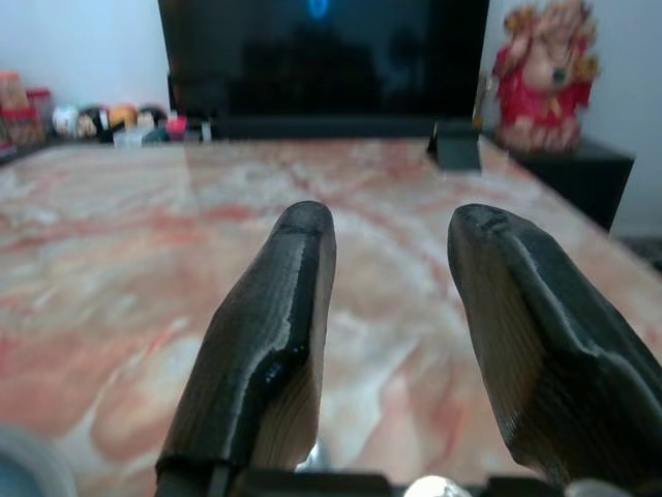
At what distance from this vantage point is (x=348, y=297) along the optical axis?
343 millimetres

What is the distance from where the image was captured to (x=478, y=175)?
2.047 feet

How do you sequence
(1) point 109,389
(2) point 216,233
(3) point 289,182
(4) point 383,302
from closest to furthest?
(1) point 109,389 < (4) point 383,302 < (2) point 216,233 < (3) point 289,182

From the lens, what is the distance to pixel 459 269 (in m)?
0.096

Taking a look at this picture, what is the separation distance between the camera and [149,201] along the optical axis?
54.9 centimetres

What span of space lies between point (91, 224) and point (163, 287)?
0.194 meters

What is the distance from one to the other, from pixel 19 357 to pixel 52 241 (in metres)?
0.199

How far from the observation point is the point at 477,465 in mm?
213

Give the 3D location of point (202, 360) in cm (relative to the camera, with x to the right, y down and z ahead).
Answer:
(-2.0, 1.8, 6.5)

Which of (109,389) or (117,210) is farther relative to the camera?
(117,210)

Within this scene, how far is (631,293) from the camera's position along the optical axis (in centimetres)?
35.0

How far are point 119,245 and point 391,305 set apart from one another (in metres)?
0.290

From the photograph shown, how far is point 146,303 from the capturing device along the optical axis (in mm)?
342

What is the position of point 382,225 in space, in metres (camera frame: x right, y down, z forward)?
(0.058, -0.022, 0.468)

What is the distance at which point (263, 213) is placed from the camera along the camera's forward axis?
0.500m

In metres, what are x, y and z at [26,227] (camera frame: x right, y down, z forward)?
(-0.352, -0.020, 0.486)

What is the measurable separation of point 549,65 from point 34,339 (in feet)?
4.713

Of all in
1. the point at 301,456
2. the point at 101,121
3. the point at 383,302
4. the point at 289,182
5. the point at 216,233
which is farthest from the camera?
the point at 101,121

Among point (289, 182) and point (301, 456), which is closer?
point (301, 456)

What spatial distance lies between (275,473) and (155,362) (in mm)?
249

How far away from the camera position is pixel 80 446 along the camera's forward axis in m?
0.226

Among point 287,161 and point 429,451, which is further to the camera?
point 287,161

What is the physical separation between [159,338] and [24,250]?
242 millimetres
